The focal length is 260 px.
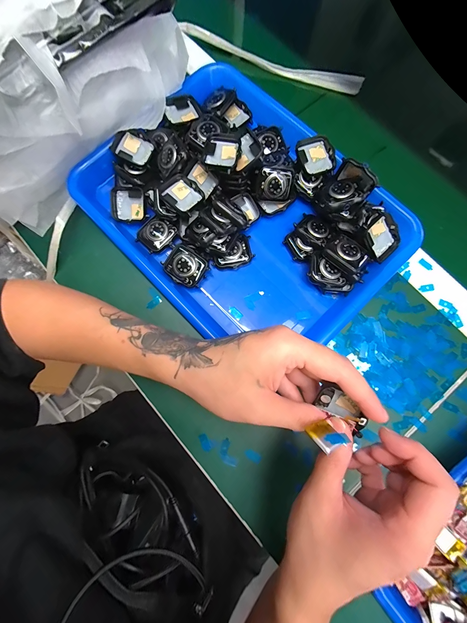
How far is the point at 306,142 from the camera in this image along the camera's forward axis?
0.28m

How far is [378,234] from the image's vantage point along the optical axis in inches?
10.77

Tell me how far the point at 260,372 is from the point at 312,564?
0.13m

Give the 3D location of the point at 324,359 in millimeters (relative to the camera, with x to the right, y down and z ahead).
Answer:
(58, 31, 165)

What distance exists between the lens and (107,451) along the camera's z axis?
1.190 ft

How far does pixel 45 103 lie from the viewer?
0.732ft

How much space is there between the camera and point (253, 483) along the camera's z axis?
26.0 cm

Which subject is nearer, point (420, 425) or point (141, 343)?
point (141, 343)

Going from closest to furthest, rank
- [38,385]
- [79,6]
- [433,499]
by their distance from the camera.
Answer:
[433,499] → [79,6] → [38,385]

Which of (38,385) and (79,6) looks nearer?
(79,6)

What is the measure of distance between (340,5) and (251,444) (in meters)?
1.92

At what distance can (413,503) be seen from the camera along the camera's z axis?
0.511 feet

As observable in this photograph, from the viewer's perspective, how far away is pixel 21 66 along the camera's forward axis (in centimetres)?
20.5

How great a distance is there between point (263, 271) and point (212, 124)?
0.17 m

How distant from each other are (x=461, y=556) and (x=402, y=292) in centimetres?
24.0

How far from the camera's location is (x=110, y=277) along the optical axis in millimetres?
315

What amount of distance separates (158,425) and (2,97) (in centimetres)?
40.6

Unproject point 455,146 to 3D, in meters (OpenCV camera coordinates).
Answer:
(0.613, -0.454, 0.709)

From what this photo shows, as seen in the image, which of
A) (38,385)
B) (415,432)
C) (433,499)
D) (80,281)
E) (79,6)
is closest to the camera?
(433,499)

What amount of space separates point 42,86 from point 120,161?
0.292ft

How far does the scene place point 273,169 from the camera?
0.28 metres

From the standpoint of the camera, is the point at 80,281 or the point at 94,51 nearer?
the point at 94,51

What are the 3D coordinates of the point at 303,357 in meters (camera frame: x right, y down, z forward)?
(0.045, 0.030, 0.167)
